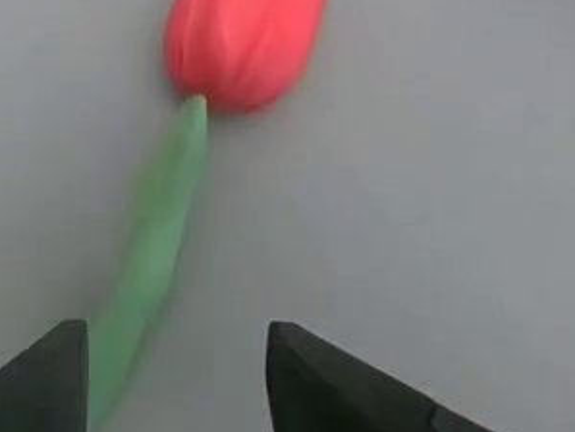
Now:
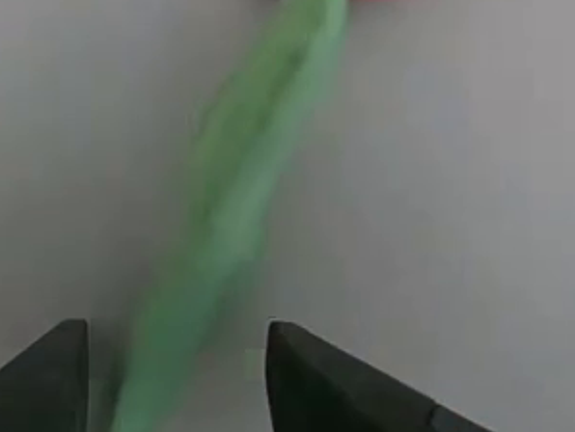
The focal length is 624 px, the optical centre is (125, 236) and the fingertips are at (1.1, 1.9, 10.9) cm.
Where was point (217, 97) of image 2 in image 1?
[140, 169]
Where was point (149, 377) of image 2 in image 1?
[101, 378]
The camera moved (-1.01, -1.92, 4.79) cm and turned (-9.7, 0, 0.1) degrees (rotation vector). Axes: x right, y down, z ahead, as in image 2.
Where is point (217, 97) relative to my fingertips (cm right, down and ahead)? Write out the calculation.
Same point in image 1: (140, 169)
Lens distortion: small
Without the rotation = (140, 169) rotated by (9.7, 0, -0.1) degrees = (140, 59)
Parallax in x = 140 - 217 = -77 px
Pixels from centre = 140 - 125 = 15 px
Depth = (focal length * move right - pixels from centre * move ahead) / parallax = (624 * (-1.01) - 15 * 4.79) / (-77) = (-630.24 - 71.85) / (-77) = -702.09 / (-77) = 9.1 cm
Right of the camera = (x - centre x) * depth / focal length = (217 - 125) * 9.1 / 624 = 1.3 cm
Down from the camera = (y - centre y) * depth / focal length = (97 - 236) * 9.1 / 624 = -2.0 cm
Offset = (right, down, depth) - fingertips = (1.3, -2.0, 9.1) - (1.1, 1.9, 10.9) = (0.2, -3.9, -1.8) cm
If I closed now, would that point be between the fingertips? no
